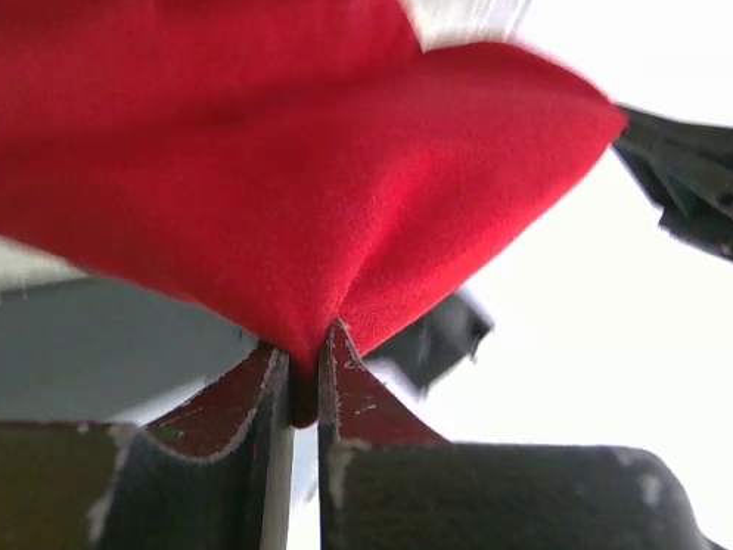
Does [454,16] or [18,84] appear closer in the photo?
[18,84]

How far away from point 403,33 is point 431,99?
0.119 metres

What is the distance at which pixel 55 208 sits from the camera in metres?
0.173

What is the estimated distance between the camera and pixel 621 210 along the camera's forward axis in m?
0.662

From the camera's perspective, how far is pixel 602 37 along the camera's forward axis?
639 mm

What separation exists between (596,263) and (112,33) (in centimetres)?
60.1

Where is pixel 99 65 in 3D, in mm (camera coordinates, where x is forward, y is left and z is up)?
(205, 99, 78)

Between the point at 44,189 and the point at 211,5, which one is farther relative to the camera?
the point at 211,5

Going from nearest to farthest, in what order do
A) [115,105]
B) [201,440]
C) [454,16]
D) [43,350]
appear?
[201,440], [115,105], [43,350], [454,16]

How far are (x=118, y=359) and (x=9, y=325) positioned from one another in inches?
3.41

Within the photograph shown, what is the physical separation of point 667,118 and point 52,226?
27.7 cm

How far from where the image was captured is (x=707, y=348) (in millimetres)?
646

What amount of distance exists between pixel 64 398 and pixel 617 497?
13.52 inches

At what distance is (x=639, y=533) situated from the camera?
31mm

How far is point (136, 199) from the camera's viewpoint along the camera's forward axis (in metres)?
0.171

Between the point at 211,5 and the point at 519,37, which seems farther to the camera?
the point at 519,37

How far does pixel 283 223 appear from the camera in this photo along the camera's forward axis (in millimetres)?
157

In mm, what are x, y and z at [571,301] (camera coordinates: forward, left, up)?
(703, -244, -31)

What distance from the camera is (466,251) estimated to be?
183 mm

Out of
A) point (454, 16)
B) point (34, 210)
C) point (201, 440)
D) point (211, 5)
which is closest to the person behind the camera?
point (201, 440)

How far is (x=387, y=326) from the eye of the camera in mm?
168

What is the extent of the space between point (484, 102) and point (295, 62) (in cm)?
9.2

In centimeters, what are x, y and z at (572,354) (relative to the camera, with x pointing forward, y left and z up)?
(71.3, -24.8, -9.6)
